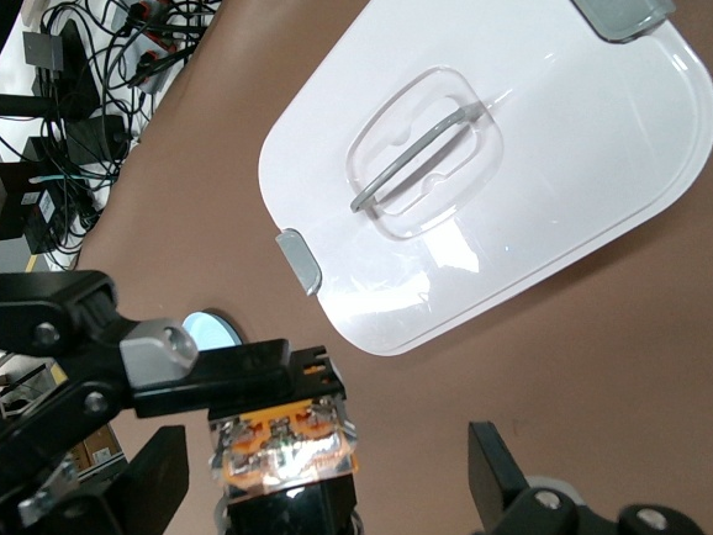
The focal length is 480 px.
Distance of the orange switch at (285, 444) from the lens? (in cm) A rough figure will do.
about 19 cm
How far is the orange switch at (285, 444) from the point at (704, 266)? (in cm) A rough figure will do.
about 38 cm
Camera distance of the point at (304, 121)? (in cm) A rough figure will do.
about 41 cm
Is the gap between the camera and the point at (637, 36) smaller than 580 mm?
yes
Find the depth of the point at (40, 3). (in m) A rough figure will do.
about 0.98 m
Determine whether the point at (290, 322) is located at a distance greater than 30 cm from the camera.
yes
